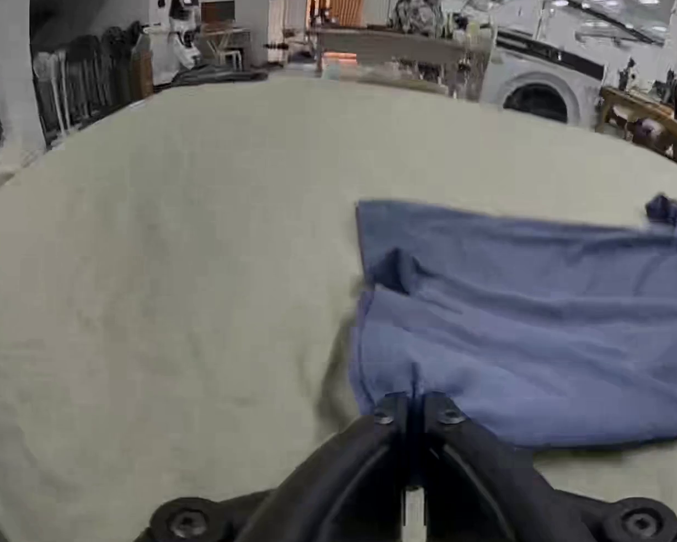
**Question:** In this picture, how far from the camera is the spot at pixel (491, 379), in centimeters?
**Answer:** approx. 15.5 cm

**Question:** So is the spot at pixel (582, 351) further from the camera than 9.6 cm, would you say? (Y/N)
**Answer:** Y

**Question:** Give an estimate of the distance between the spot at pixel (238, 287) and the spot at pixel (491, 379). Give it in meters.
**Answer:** approx. 0.192 m

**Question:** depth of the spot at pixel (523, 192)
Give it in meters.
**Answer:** approx. 0.377 m

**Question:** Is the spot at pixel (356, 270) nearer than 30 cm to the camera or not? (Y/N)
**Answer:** Y

